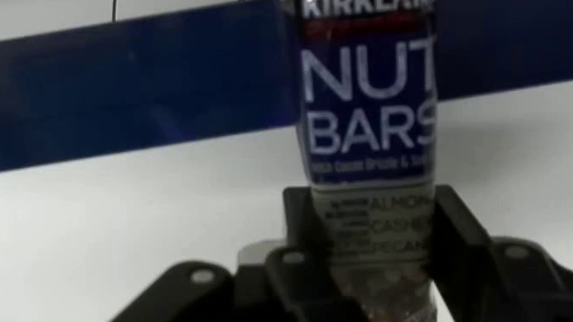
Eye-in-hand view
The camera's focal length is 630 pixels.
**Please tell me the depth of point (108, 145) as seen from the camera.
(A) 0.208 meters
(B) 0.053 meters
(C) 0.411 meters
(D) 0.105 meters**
(A) 0.208 meters

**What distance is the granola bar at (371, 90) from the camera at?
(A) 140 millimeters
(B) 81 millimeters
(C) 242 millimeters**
(A) 140 millimeters

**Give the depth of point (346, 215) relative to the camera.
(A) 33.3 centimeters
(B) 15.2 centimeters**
(B) 15.2 centimeters

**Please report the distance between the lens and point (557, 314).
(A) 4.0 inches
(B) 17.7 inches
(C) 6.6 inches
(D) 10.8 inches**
(A) 4.0 inches

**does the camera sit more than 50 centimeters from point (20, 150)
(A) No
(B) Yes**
(A) No

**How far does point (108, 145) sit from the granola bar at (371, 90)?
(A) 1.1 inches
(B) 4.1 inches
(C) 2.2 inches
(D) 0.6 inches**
(B) 4.1 inches

